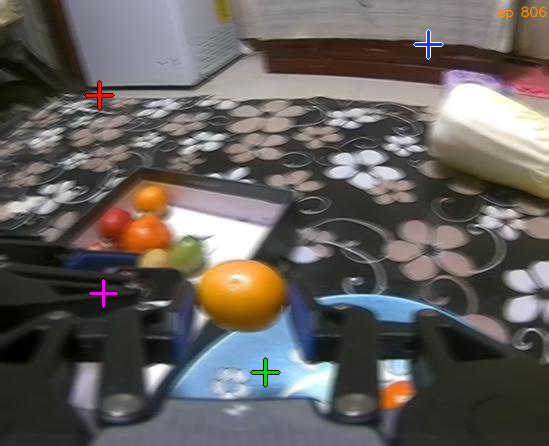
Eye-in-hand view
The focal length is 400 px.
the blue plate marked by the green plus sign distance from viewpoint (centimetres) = 23.1
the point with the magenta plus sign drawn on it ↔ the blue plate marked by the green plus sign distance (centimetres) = 12.5
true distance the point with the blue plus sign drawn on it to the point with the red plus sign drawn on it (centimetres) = 176.8
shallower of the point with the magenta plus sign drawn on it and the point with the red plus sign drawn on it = point with the magenta plus sign drawn on it
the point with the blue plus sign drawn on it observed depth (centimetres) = 147.8
